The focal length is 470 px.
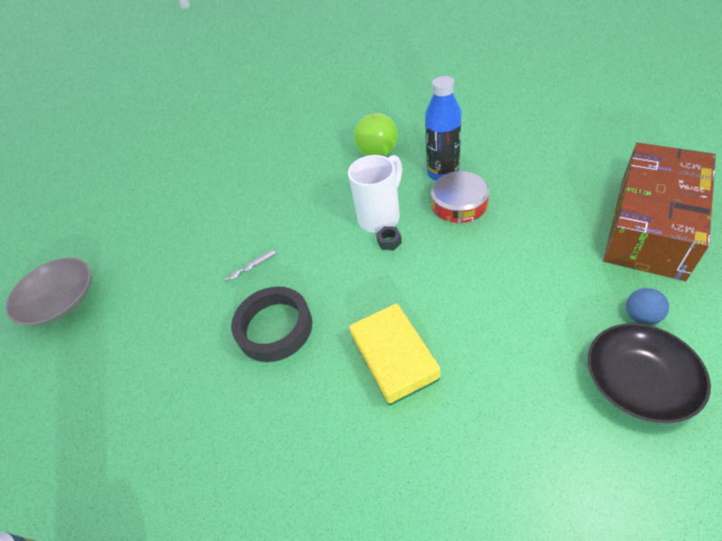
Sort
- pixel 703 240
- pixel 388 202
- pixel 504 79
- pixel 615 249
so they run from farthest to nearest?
pixel 504 79 > pixel 388 202 > pixel 615 249 > pixel 703 240

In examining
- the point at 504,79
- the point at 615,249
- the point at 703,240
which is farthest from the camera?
the point at 504,79

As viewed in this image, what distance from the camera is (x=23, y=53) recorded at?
4.437ft

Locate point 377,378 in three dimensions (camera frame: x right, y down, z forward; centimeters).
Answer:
(1.9, 12.0, 52.0)

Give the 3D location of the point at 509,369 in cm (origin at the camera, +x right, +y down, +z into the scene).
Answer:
(17.1, 11.4, 53.6)

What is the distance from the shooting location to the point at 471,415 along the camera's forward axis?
20.01 inches

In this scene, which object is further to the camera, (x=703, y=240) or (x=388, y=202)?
(x=388, y=202)

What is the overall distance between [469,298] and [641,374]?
0.676ft

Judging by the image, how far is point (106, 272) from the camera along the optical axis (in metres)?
0.73

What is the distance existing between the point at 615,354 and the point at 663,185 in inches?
9.30

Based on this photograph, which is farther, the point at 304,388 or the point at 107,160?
the point at 107,160

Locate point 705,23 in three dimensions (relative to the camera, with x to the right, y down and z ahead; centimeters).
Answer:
(70.1, -50.3, 95.0)

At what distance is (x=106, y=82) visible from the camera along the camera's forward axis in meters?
1.16

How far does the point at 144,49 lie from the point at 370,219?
97.5 cm

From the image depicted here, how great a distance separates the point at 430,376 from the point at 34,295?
0.60m

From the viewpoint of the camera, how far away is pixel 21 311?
26.69 inches

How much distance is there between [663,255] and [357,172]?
40.8 cm

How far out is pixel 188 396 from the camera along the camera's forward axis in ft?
1.87

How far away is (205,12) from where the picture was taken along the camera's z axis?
1364 millimetres

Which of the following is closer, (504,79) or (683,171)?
(683,171)

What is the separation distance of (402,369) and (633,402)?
24.2cm

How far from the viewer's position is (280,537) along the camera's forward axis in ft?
1.50

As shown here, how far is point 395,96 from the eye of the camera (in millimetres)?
936
